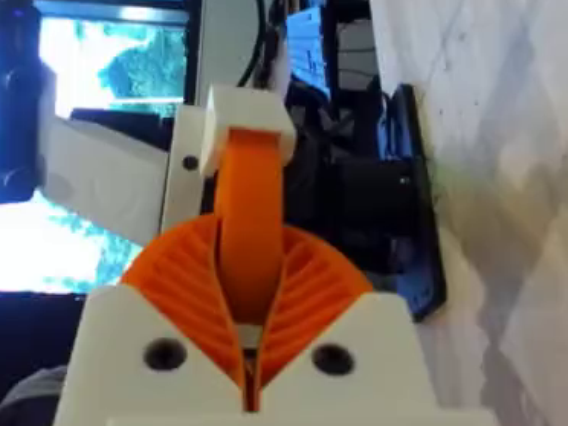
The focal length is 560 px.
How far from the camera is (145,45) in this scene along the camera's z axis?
313.4 cm

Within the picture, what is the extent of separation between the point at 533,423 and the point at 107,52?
125.25 inches

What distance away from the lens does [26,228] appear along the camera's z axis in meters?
2.52

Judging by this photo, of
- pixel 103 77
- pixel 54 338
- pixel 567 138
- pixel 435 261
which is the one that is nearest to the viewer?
pixel 567 138

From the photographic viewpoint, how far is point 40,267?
2508mm

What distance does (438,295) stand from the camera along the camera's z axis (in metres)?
0.41

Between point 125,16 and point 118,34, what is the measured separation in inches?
4.41

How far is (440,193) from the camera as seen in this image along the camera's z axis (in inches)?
17.07

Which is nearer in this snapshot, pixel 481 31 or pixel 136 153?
pixel 136 153

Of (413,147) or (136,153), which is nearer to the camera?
(136,153)

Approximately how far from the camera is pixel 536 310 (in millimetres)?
308

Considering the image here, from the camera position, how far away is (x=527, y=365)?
1.034 ft

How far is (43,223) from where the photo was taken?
8.337 ft

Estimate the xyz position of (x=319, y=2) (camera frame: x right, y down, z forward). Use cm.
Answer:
(5.7, -34.3, 91.0)

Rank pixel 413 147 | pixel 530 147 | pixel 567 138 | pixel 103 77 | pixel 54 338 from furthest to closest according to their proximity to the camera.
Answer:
pixel 103 77, pixel 54 338, pixel 413 147, pixel 530 147, pixel 567 138

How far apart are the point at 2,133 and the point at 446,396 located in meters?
0.34

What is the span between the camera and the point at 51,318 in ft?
4.27

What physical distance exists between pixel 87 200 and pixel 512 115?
0.838 feet

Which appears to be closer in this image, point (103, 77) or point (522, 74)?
point (522, 74)

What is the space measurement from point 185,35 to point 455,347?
9.927ft

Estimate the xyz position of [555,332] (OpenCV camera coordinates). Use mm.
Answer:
(134, 59, 293)

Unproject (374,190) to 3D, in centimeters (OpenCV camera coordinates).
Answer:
(7.1, -1.8, 45.0)

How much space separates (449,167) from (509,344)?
0.14 m
